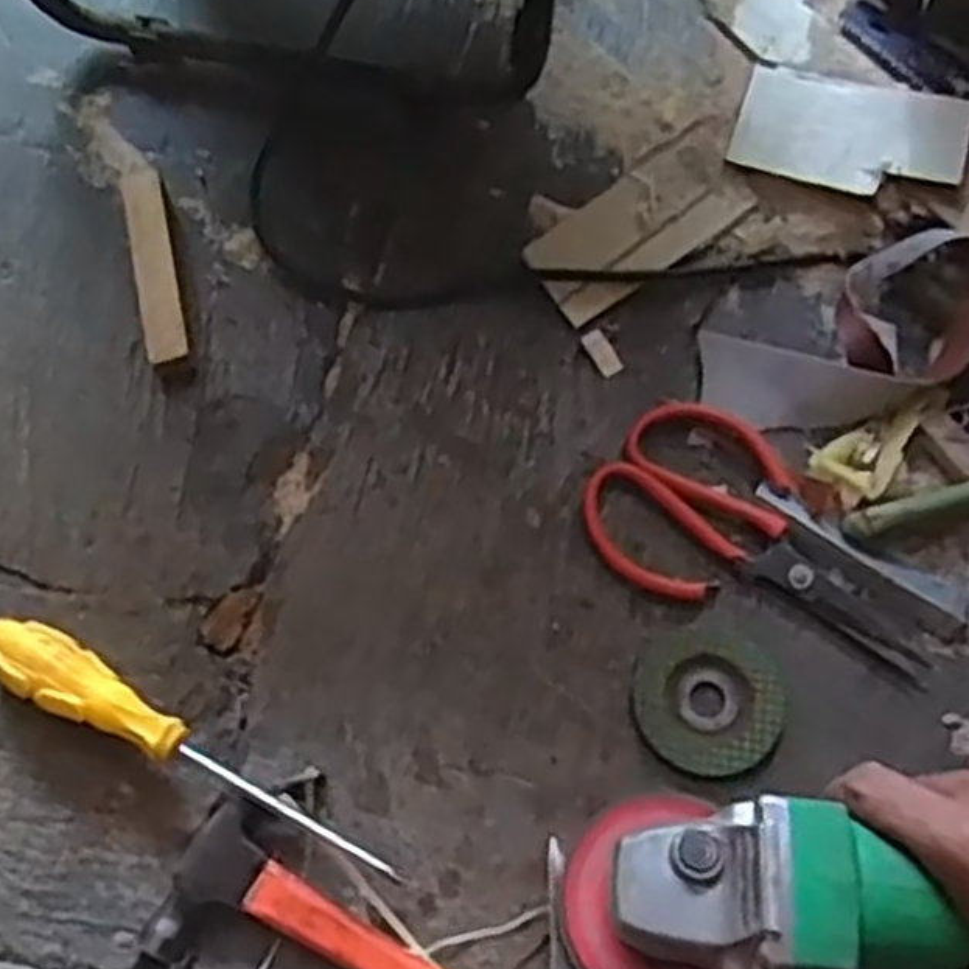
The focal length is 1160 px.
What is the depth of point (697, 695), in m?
0.538
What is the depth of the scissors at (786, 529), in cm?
56.2
